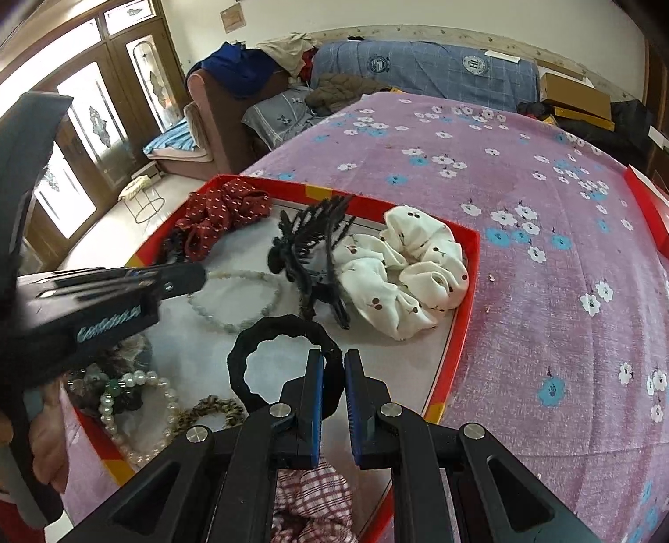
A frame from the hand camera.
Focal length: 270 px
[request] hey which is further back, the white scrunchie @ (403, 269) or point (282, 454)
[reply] the white scrunchie @ (403, 269)
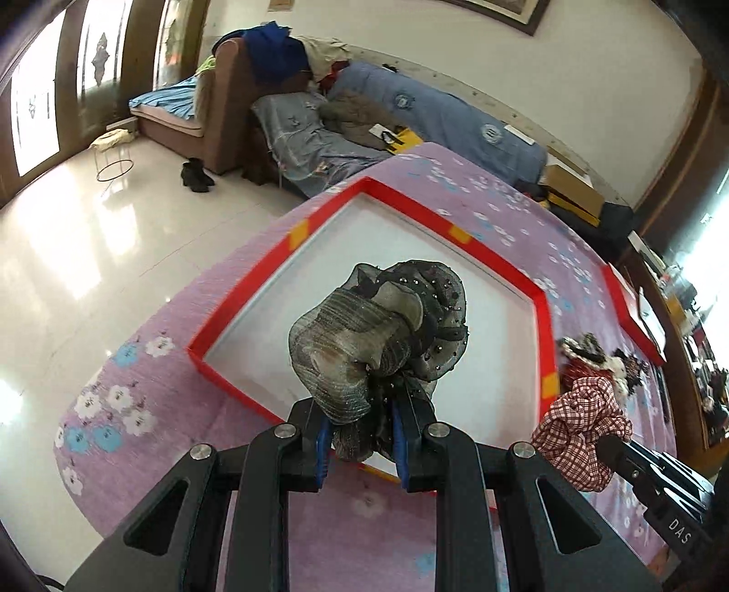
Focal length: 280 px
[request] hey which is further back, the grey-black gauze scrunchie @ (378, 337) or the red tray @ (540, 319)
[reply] the red tray
